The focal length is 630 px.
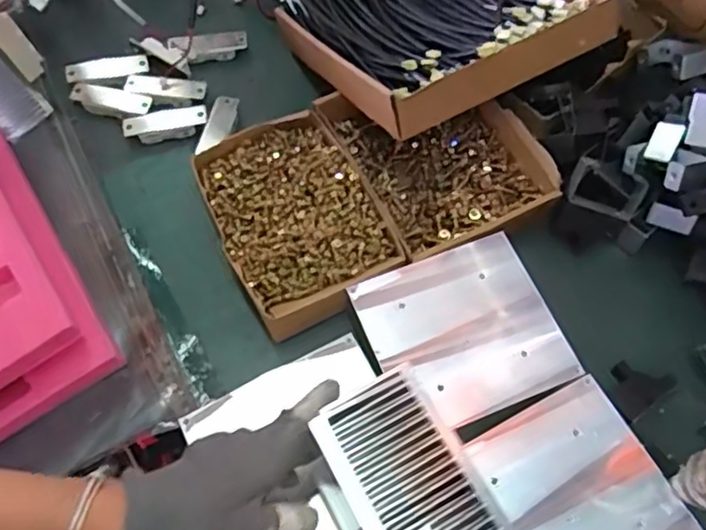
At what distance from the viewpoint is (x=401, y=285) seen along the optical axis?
0.571m

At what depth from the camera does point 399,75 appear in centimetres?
62.7

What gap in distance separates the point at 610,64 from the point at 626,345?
1.007ft

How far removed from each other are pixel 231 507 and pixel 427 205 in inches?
15.73

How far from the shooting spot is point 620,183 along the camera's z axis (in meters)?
0.632

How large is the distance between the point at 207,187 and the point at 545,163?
0.339 m

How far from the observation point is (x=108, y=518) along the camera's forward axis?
0.315m

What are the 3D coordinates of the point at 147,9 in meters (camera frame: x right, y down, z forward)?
(-0.255, -0.316, 0.787)

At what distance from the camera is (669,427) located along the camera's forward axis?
22.21 inches

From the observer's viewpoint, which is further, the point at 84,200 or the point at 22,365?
the point at 84,200

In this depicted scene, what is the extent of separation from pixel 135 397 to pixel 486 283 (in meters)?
0.337

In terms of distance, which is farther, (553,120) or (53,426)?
(553,120)

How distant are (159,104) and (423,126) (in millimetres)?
315

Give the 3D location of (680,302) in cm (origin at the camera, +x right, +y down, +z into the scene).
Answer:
(32.2, 3.7, 62.5)

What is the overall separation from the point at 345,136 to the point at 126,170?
0.787ft

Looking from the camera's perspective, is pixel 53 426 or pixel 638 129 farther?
pixel 638 129

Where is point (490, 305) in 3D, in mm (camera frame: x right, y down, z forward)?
(124, 36, 571)

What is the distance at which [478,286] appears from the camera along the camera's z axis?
1.885 ft

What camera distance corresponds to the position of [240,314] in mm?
602

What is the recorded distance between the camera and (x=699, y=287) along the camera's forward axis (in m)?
0.621

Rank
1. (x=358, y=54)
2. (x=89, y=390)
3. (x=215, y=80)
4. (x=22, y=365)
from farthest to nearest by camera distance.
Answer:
(x=215, y=80) > (x=358, y=54) > (x=89, y=390) > (x=22, y=365)

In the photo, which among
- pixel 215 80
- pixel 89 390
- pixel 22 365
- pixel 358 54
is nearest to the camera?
pixel 22 365

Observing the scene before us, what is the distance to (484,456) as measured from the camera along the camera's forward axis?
0.502 m
